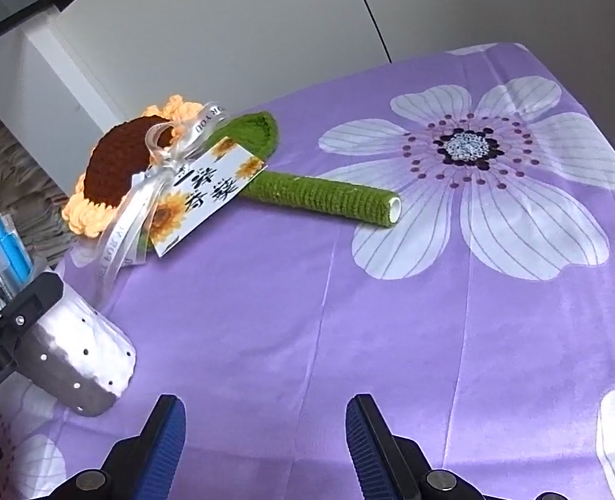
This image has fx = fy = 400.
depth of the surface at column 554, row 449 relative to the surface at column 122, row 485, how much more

around 5.2 centimeters

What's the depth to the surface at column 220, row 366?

around 22.1 centimeters

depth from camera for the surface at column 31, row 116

around 67.3 centimeters

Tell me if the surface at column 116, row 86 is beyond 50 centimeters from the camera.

yes

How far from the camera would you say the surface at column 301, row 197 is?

around 27.4 centimeters

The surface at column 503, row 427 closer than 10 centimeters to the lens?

no

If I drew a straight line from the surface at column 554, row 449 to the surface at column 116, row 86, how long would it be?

around 84.6 centimeters

